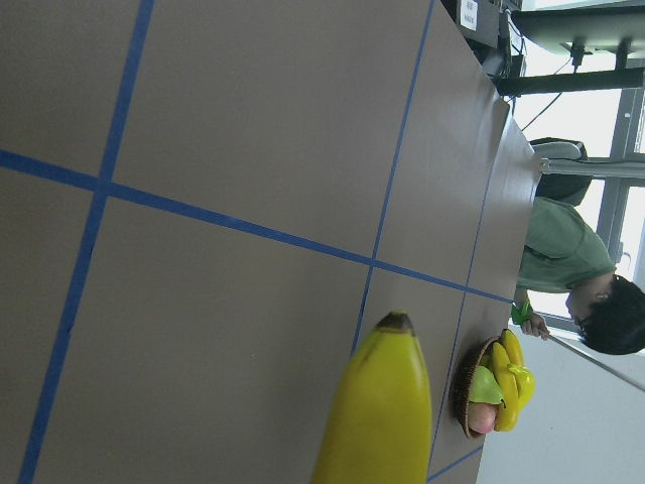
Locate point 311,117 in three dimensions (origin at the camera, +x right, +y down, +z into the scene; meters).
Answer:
(-0.011, -0.134, 0.497)

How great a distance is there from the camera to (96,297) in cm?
33.7

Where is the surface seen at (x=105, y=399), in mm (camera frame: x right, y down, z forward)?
(-165, 118, 354)

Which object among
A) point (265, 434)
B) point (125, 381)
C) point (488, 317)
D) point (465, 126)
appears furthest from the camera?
point (488, 317)

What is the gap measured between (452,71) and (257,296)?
0.519 meters

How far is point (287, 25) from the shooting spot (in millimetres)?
449

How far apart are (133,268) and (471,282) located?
0.776 metres

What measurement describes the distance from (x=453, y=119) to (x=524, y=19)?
262 mm

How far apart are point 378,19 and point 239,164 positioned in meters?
0.285

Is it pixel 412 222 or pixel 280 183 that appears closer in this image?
pixel 280 183

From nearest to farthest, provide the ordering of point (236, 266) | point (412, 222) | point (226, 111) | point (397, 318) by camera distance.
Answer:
point (397, 318) < point (226, 111) < point (236, 266) < point (412, 222)

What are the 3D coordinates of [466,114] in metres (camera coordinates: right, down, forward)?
(0.254, -0.230, 0.830)

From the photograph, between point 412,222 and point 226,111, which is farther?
point 412,222

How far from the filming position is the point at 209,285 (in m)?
0.419

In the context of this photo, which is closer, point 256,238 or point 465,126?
point 256,238

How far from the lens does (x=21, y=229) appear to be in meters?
0.292

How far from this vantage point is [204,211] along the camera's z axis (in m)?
0.403

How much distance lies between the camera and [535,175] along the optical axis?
1.271 m

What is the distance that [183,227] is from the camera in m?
0.388

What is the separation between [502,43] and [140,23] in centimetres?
97.6

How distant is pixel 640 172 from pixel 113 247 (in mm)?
1255

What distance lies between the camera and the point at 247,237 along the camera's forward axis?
448 millimetres

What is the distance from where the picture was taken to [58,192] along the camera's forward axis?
30.6 cm
